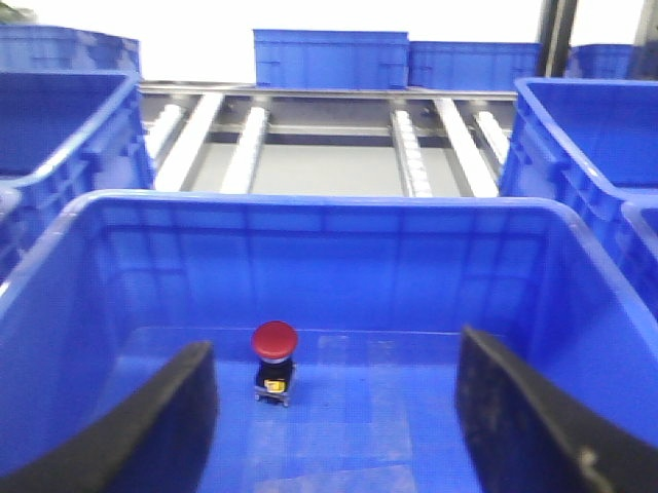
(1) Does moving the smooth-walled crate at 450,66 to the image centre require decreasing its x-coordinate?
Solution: yes
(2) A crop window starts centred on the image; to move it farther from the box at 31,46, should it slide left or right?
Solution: right
